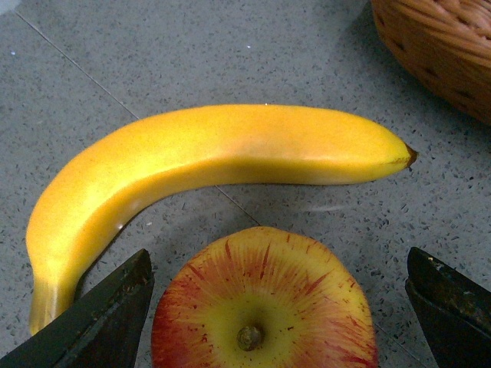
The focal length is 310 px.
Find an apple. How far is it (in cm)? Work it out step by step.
Pixel: (265, 298)
Opposite edges: (161, 297), (365, 297)
Size in pixels = 365 - 161 = 204 px
Physical size ~ 5.8 cm
Depth = focal length * physical size / size in pixels = 310 * 5.8 / 204 = 8.8 cm
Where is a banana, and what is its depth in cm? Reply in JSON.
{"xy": [164, 155], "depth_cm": 13.8}
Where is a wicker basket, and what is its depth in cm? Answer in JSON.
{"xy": [439, 38], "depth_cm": 13.2}
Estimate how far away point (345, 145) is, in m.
0.133
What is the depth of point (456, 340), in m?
0.074
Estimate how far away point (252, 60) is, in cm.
20.3
